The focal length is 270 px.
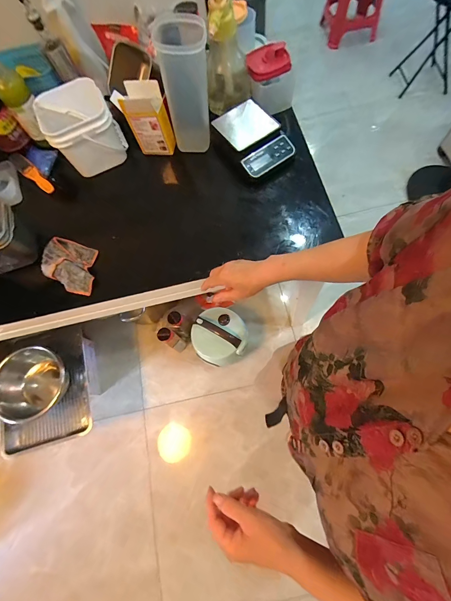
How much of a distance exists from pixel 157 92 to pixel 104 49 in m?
0.377

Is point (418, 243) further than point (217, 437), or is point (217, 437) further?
point (217, 437)

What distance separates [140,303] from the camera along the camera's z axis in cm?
75.2

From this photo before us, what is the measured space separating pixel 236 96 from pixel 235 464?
140.3 centimetres

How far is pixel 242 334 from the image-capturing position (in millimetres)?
1200

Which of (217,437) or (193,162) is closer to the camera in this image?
(193,162)

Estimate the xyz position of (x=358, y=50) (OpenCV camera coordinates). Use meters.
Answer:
(0.987, -1.849, 2.049)

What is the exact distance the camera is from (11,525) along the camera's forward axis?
4.144 feet

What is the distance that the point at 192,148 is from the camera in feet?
2.747

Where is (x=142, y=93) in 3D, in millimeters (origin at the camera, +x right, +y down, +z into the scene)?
(-208, -525, 720)

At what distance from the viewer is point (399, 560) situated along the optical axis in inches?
8.14

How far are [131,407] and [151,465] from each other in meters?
0.274

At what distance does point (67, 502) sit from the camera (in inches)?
47.36

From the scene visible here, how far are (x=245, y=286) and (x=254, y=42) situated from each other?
0.876m

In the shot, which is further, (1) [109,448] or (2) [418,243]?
(1) [109,448]

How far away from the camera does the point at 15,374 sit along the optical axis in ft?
3.358

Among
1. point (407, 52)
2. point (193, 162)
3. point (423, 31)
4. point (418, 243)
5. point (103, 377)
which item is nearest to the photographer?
point (418, 243)

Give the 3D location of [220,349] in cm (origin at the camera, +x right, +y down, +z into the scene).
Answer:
(-2.0, 21.4, 117.4)

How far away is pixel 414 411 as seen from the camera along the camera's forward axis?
0.195 meters

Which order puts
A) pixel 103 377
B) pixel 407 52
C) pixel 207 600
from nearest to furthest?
pixel 207 600 → pixel 103 377 → pixel 407 52

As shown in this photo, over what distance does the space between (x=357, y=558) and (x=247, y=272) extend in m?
0.383

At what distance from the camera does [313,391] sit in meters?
0.294

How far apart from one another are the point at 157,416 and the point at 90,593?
2.357ft
